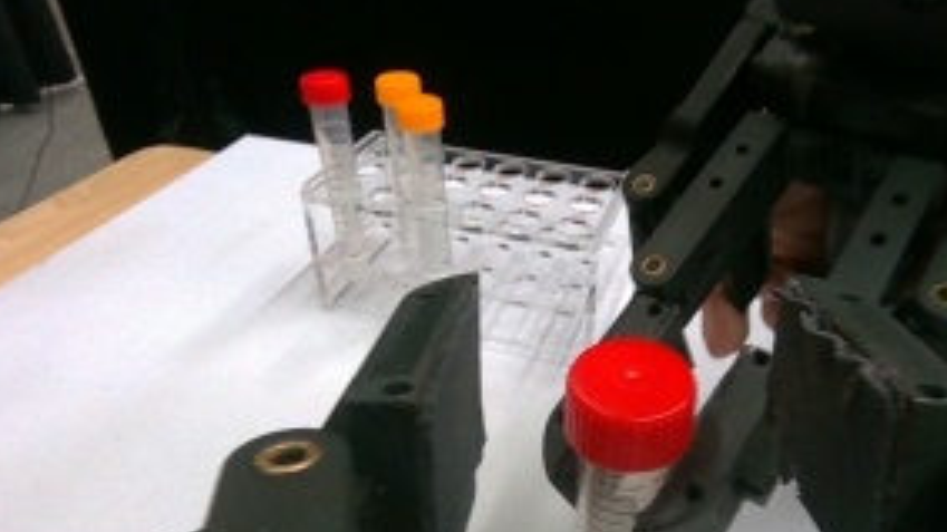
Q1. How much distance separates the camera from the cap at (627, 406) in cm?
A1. 11.2cm.

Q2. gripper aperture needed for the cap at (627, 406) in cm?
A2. 2.0cm.

